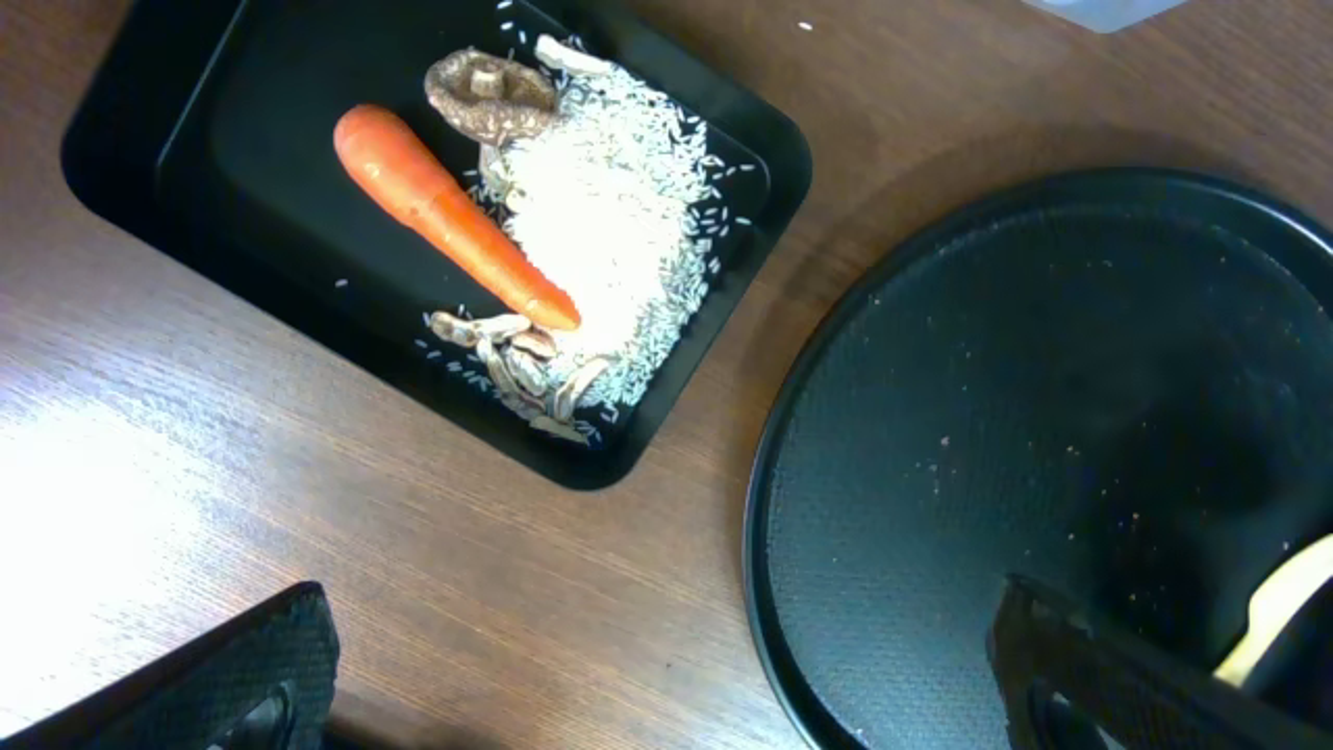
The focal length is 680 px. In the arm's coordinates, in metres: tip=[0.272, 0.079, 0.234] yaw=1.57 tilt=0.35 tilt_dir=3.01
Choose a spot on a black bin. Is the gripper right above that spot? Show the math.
Black bin: at (126, 144)
Going straight down, the gripper lands at: (643, 392)
Gap right in the image: about -0.227 m
Gap up in the image: about 0.112 m
Image right, in the arm's axes = (cos(yaw), sin(yaw)) = (cos(1.57), sin(1.57)) = (0.001, 1.000)
Image up, in the arm's axes = (-sin(yaw), cos(yaw)) = (-1.000, 0.001)
Move = gap right * image right + gap up * image up = -0.227 * (0.001, 1.000) + 0.112 * (-1.000, 0.001) = (-0.112, -0.227) m
Target = tip + move = (0.272, 0.079) + (-0.112, -0.227) = (0.160, -0.148) m
Length of the move = sqrt((-0.112)^2 + (-0.227)^2) = 0.253 m
Lined up (within 0.02 m)? 0.253 >= 0.02, so no
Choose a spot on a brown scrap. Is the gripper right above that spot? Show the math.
Brown scrap: at (486, 88)
Going straight down, the gripper lands at: (643, 392)
Gap right in the image: about -0.069 m
Gap up in the image: about 0.136 m
Image right, in the arm's axes = (cos(yaw), sin(yaw)) = (cos(1.57), sin(1.57)) = (0.001, 1.000)
Image up, in the arm's axes = (-sin(yaw), cos(yaw)) = (-1.000, 0.001)
Move = gap right * image right + gap up * image up = -0.069 * (0.001, 1.000) + 0.136 * (-1.000, 0.001) = (-0.136, -0.069) m
Target = tip + move = (0.272, 0.079) + (-0.136, -0.069) = (0.136, 0.010) m
Length of the move = sqrt((-0.136)^2 + (-0.069)^2) = 0.153 m
Lined up (within 0.02 m)? 0.153 >= 0.02, so no
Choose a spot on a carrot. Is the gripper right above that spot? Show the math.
Carrot: at (450, 215)
Going straight down, the gripper lands at: (643, 392)
Gap right in the image: about -0.085 m
Gap up in the image: about 0.081 m
Image right, in the arm's axes = (cos(yaw), sin(yaw)) = (cos(1.57), sin(1.57)) = (0.001, 1.000)
Image up, in the arm's axes = (-sin(yaw), cos(yaw)) = (-1.000, 0.001)
Move = gap right * image right + gap up * image up = -0.085 * (0.001, 1.000) + 0.081 * (-1.000, 0.001) = (-0.081, -0.085) m
Target = tip + move = (0.272, 0.079) + (-0.081, -0.085) = (0.191, -0.006) m
Length of the move = sqrt((-0.081)^2 + (-0.085)^2) = 0.117 m
Lined up (within 0.02 m)? 0.117 >= 0.02, so no
